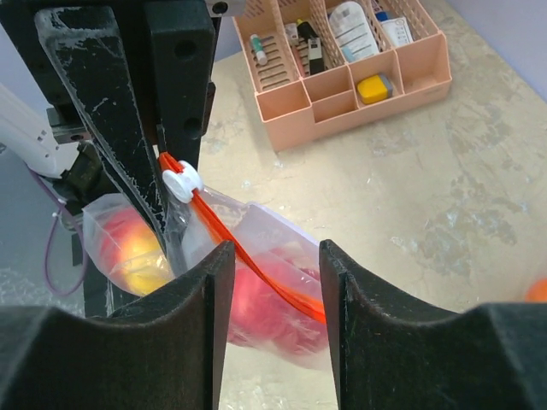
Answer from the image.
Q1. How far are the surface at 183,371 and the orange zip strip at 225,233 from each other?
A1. About 8.4 centimetres

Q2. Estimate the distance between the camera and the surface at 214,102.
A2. About 70.8 centimetres

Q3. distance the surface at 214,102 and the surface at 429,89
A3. About 41.7 centimetres

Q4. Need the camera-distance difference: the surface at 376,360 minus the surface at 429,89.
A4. About -50.4 centimetres

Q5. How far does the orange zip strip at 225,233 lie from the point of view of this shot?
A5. About 15.2 centimetres

